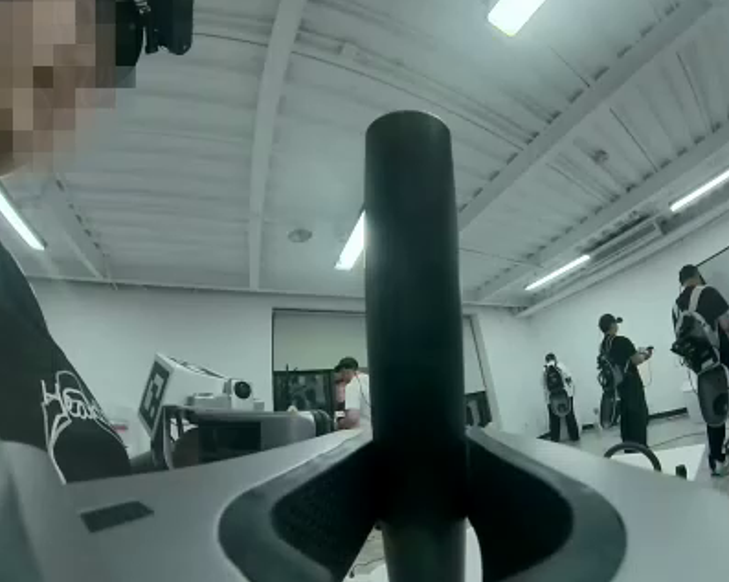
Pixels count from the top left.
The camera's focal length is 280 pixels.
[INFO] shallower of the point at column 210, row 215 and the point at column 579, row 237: The point at column 210, row 215
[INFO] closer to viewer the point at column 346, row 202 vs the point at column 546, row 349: The point at column 346, row 202
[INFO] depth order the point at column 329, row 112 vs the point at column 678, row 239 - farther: The point at column 678, row 239
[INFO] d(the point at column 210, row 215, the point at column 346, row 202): 4 feet
